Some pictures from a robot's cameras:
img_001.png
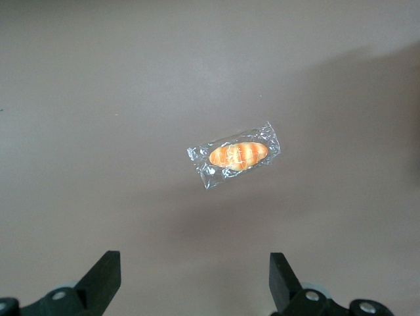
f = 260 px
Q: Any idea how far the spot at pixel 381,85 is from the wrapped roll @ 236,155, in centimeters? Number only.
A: 37.3
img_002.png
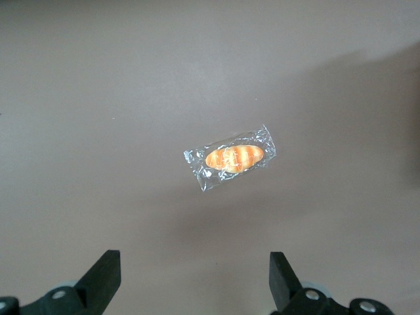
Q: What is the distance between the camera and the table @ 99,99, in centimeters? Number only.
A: 58.8
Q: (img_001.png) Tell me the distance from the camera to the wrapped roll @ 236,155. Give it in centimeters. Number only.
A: 59.2
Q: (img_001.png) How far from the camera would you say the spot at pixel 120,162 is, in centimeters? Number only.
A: 60.8
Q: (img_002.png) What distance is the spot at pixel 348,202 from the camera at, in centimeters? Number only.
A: 63.3
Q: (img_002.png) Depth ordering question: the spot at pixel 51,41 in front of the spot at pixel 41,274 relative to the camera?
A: yes
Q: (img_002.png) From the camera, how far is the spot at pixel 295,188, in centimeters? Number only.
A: 62.6
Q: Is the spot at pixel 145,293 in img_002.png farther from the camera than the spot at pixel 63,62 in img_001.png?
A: yes
